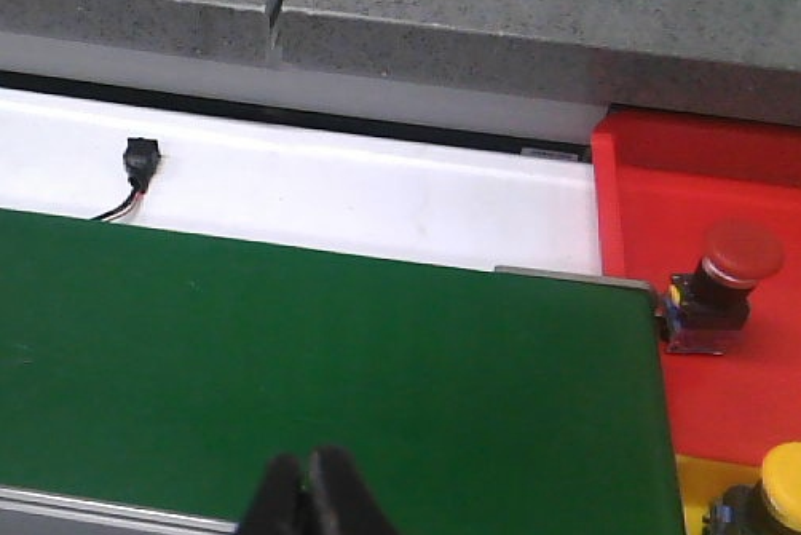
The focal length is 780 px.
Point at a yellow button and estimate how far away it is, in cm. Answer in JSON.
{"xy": [789, 465], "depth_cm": 31.3}
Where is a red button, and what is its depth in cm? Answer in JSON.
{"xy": [742, 249], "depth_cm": 37.7}
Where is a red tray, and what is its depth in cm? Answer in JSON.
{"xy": [675, 174], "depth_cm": 51.2}
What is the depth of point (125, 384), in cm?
33.9
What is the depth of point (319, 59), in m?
0.493
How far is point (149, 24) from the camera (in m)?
0.496
